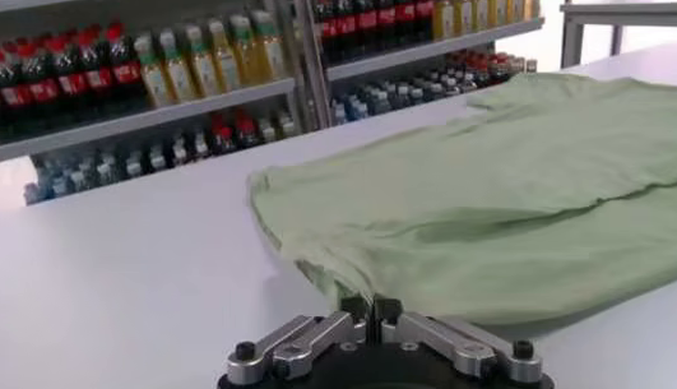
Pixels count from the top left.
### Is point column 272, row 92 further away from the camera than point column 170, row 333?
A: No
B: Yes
B

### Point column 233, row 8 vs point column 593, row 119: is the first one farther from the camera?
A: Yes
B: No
A

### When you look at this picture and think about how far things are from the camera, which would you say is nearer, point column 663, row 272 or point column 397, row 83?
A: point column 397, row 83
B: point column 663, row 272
B

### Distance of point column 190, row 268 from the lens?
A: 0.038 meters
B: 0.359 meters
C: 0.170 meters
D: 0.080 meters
B

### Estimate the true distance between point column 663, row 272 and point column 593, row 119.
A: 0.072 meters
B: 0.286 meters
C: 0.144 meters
B

